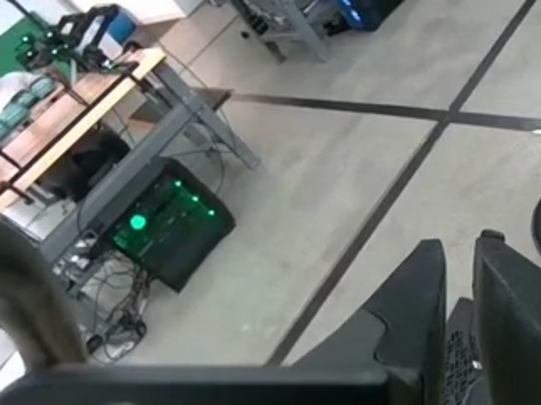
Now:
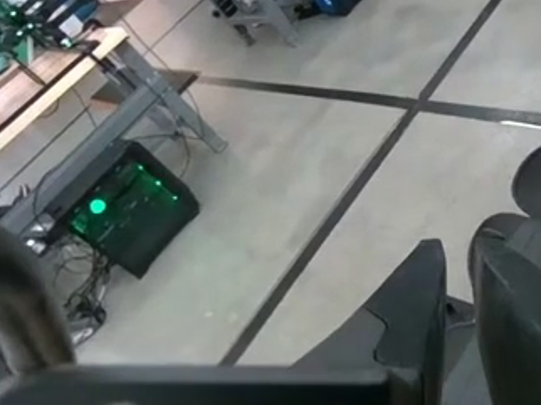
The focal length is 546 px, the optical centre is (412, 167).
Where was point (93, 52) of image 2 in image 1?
[132, 73]
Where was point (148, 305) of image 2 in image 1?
[187, 318]
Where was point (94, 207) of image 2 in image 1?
[135, 223]
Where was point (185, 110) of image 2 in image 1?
[220, 126]
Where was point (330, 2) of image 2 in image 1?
[358, 18]
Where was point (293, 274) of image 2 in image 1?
[327, 287]
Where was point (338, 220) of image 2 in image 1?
[371, 233]
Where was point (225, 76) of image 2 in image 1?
[258, 93]
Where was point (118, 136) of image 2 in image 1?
[156, 154]
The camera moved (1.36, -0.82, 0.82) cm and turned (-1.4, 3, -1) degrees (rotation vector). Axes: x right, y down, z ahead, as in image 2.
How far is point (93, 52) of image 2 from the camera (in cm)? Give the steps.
Same point in image 1: (132, 73)
Lens distortion: small
With the camera's turn undone = (132, 73) rotated by (1.4, -3, 1) degrees = (95, 51)
Disparity in x = 95 − 93 = 2 px, too small to triangulate
Estimated depth ≈ 253.2 cm
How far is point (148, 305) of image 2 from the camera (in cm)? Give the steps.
Same point in image 1: (187, 318)
Lens distortion: small
With the camera's turn undone = (187, 318) rotated by (1.4, -3, 1) degrees = (152, 303)
Disparity in x = 152 − 148 = 4 px, too small to triangulate
Estimated depth ≈ 249.3 cm
